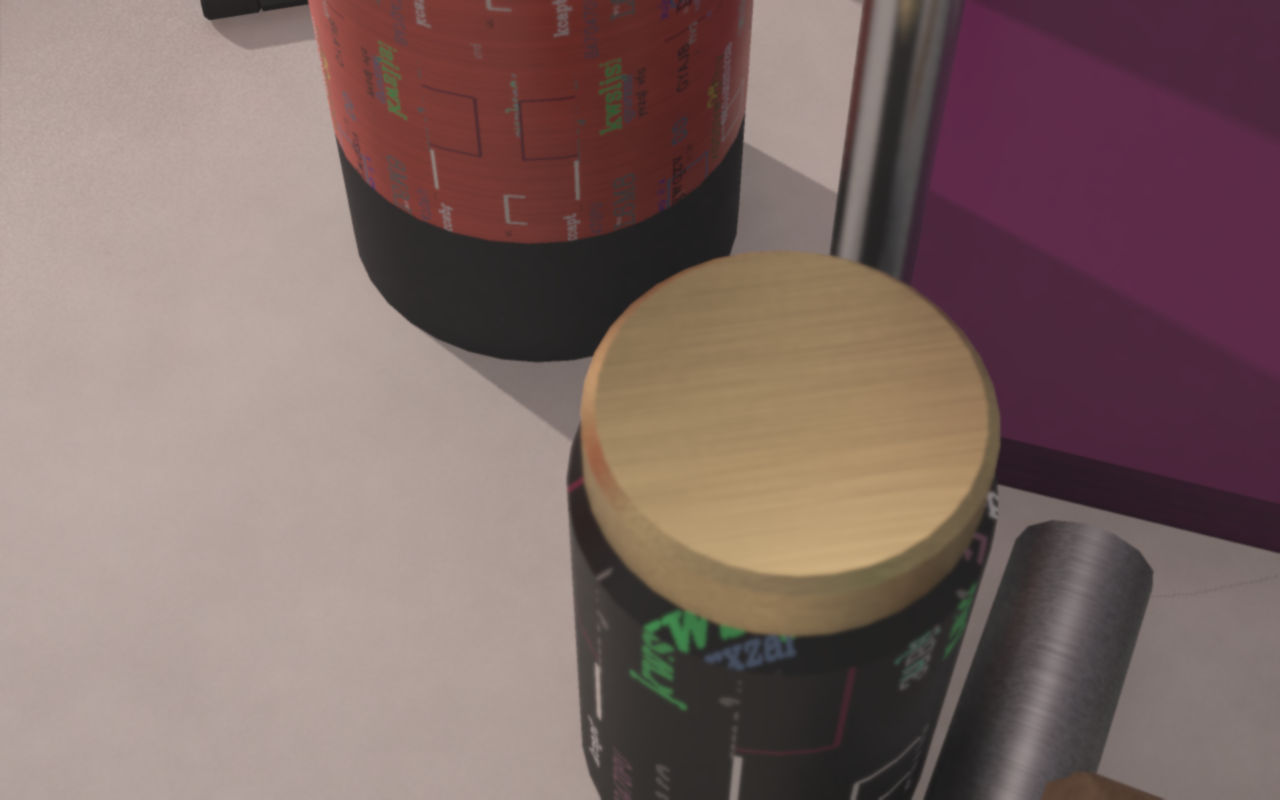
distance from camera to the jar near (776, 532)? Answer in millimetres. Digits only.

248

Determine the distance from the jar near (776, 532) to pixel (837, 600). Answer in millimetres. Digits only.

12

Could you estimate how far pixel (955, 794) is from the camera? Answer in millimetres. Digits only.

317

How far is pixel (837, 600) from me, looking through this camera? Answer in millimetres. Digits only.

246

